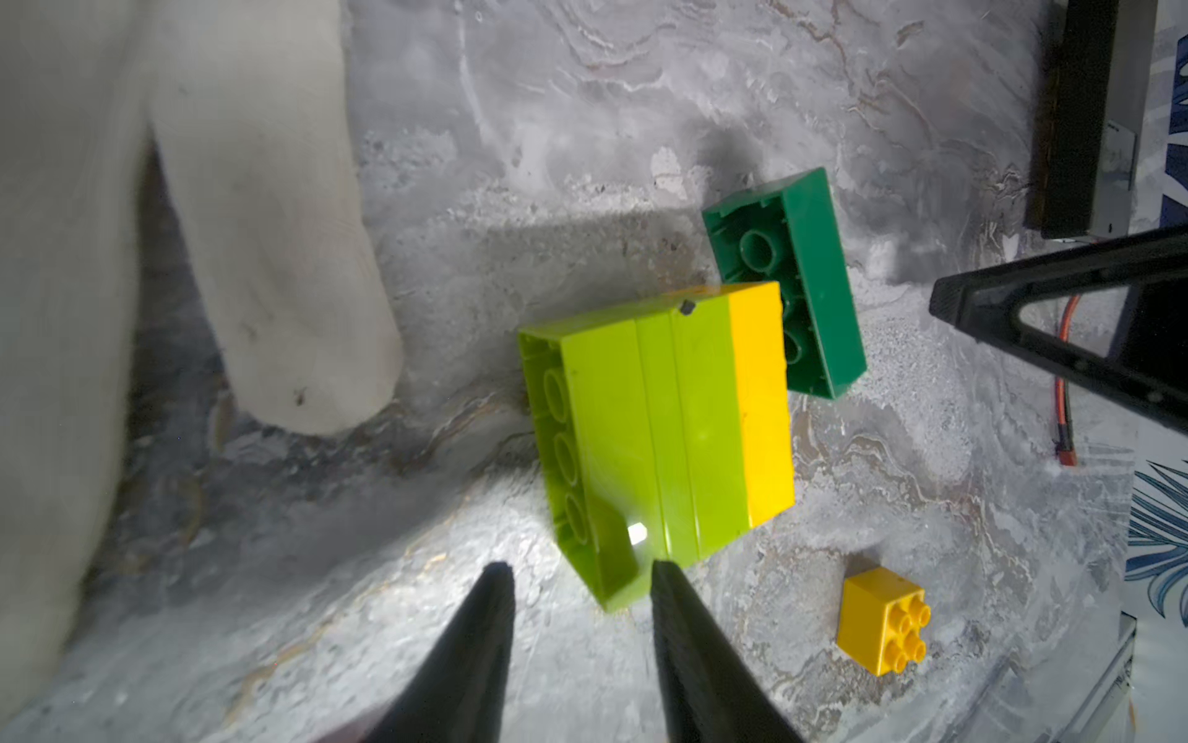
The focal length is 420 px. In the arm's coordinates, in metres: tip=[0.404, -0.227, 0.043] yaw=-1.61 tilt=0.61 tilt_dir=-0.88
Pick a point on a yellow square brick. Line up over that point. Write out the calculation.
Yellow square brick: at (885, 610)
Spot straight below the gripper: (583, 585)
Gap right in the image ≈ 0.153 m
Gap up in the image ≈ -0.061 m
Image right, in the arm's axes = (cos(yaw), sin(yaw)) = (cos(-1.61), sin(-1.61)) = (-0.039, -0.999)
Image up, in the arm's axes = (-sin(yaw), cos(yaw)) = (0.999, -0.039)
Move = gap right × image right + gap up × image up = 0.153 × (-0.039, -0.999) + (-0.061) × (0.999, -0.039) = (-0.067, -0.150) m
Goal = tip + move = (0.404, -0.227) + (-0.067, -0.150) = (0.337, -0.377) m
Distance to move = √((-0.067)² + (-0.150)²) = 0.164 m
Lined up to begin with (within 0.02 m)? 0.164 ≥ 0.02, so no
